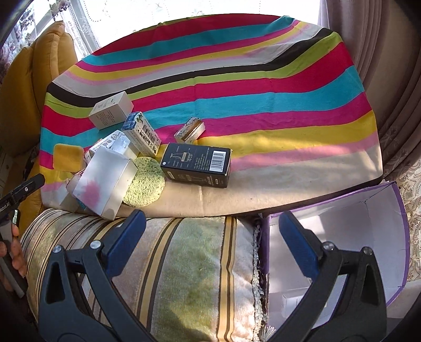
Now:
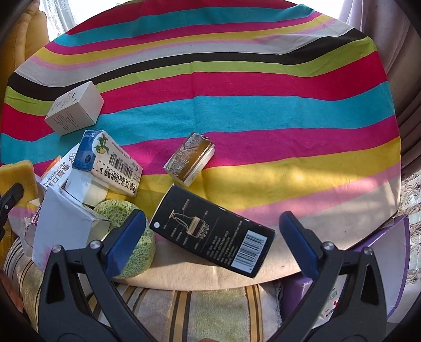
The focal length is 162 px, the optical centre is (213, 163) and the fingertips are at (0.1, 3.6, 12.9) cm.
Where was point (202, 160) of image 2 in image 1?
[196, 130]
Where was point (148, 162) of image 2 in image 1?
[165, 137]
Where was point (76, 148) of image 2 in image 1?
[116, 131]
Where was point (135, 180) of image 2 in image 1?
[156, 146]
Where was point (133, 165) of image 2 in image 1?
[155, 136]
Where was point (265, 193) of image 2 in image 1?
[238, 151]
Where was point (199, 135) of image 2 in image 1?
[194, 118]
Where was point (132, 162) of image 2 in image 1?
[155, 134]
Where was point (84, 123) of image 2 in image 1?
[120, 119]
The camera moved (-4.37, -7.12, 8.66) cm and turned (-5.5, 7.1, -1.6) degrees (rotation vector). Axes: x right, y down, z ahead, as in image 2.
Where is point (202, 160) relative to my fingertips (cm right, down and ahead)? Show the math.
Same point in image 1: (196, 130)
Lens distortion: small
With the camera's turn undone = (196, 130) rotated by (5.5, -7.1, 1.6) degrees = (176, 112)
Shift in y = 112 - 160 = -48 px
Pixels from centre = 112 - 163 = -51 px
Depth = (focal length × move down - pixels from centre × move ahead) / shift = (162 × (-7.12) - (-51) × 8.66) / (-48) = (-1153.44 - (-441.66)) / (-48) = -711.78 / (-48) = 14.8 cm
Right of the camera = (x - centre x) × depth / focal length = (202 - 213) × 14.8 / 162 = -1.0 cm
Down from the camera = (y - centre y) × depth / focal length = (160 - 163) × 14.8 / 162 = -0.3 cm
From the fingertips = (right, down, depth) - fingertips = (-1.0, -0.3, 14.8) - (0.1, 3.6, 12.9) = (-1.1, -3.9, 1.9) cm
Between the fingers? no
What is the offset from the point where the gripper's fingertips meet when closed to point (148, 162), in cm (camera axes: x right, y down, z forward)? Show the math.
Same point in image 1: (165, 137)
Lens distortion: small
With the camera's turn undone = (165, 137) rotated by (5.5, -7.1, 1.6) degrees = (142, 117)
Shift in y = 117 - 162 = -45 px
Pixels from centre = 117 - 163 = -46 px
Depth = (focal length × move down - pixels from centre × move ahead) / shift = (162 × (-7.12) - (-46) × 8.66) / (-45) = (-1153.44 - (-398.36)) / (-45) = -755.08 / (-45) = 16.8 cm
Right of the camera ≈ -7.0 cm
Down from the camera ≈ -0.2 cm
From the fingertips = (right, down, depth) - fingertips = (-7.0, -0.2, 16.8) - (0.1, 3.6, 12.9) = (-7.1, -3.8, 3.9) cm
Between the fingers? no
